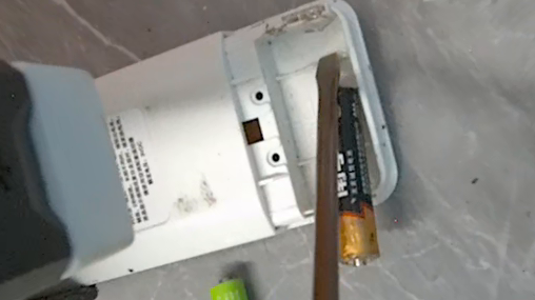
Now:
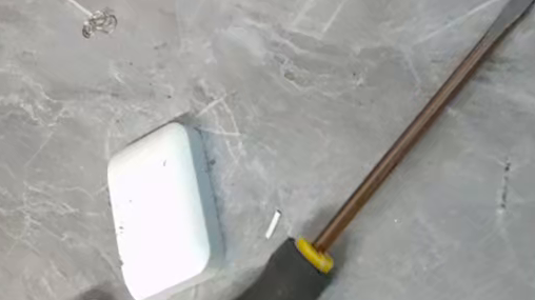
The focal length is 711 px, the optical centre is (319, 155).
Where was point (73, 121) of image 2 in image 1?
out of view
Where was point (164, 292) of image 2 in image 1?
out of view
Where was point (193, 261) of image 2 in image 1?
out of view
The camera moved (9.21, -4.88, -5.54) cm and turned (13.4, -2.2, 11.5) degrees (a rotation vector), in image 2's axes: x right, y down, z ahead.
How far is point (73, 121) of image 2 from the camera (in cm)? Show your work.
Same point in image 1: out of view, so can't triangulate
Estimated depth ≈ 29.1 cm
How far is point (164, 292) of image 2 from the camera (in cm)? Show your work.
Same point in image 1: out of view, so can't triangulate
Estimated depth ≈ 24.4 cm
